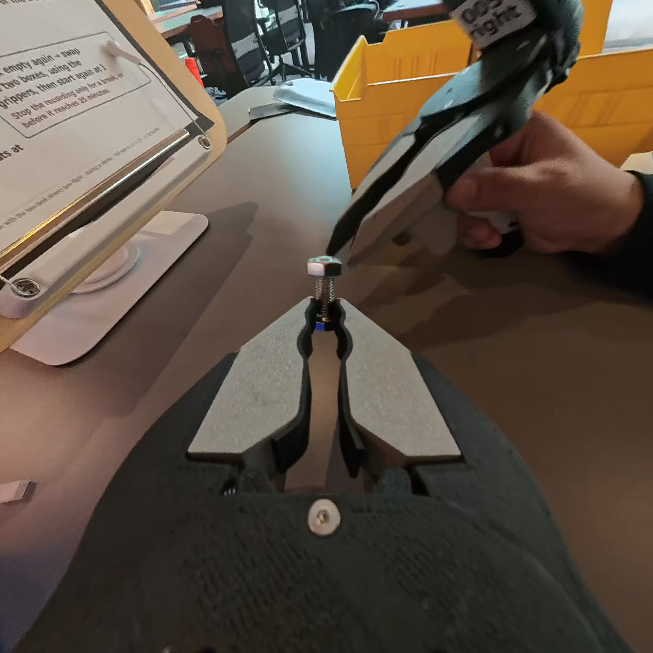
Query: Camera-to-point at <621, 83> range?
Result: ~21.3 centimetres.
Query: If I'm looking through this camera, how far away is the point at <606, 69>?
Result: ~20.8 centimetres.
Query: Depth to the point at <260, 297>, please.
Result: ~25.6 centimetres.
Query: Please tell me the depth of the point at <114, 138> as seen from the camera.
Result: ~21.8 centimetres.
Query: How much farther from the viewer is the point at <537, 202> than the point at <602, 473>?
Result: ~2.4 centimetres.
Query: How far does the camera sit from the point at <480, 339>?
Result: ~19.7 centimetres.
